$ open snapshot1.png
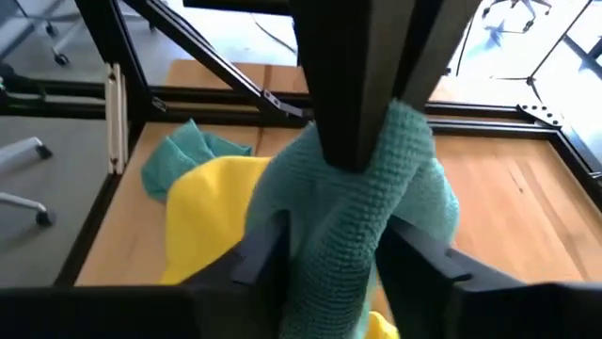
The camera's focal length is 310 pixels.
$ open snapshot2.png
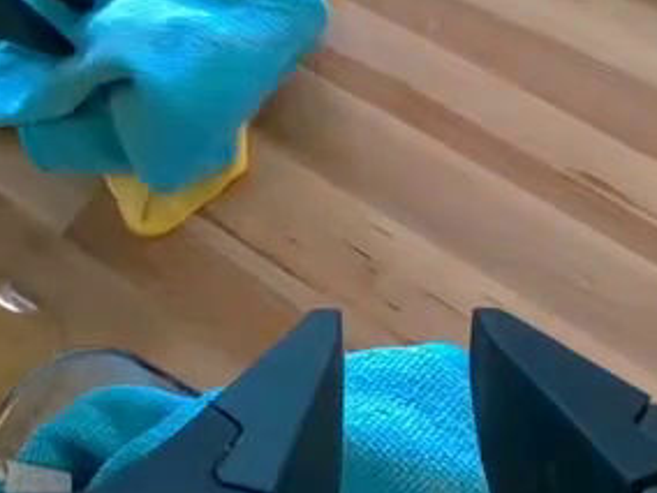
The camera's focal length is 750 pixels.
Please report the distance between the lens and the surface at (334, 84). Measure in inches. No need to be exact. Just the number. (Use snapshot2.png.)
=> 15
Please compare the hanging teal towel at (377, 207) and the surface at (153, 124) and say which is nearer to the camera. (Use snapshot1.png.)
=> hanging teal towel at (377, 207)
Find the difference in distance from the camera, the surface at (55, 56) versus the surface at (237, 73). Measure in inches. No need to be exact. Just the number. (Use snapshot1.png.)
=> 62
